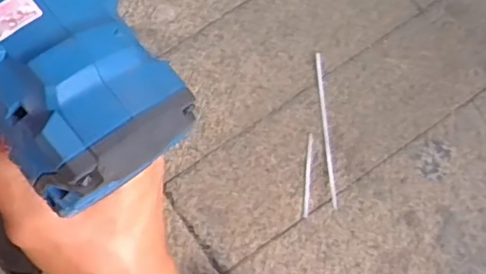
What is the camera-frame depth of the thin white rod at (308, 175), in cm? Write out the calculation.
Edge pixels: (310, 133), (305, 218)
True size across the view ≈ 8.1 cm
Size in the image = √((310 - 305)² + (218 - 133)²) = 85 px
Focal length ≈ 540 px
Distance = focal length × true size / size in the image = 540 × 8.1 / 85 = 51.5 cm
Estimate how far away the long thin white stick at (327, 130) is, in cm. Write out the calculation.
Edge pixels: (317, 52), (335, 208)
True size across the view ≈ 14.9 cm
Size in the image = √((335 - 317)² + (208 - 52)²) = 157 px
Distance = focal length × true size / size in the image = 540 × 14.9 / 157 = 51.2 cm
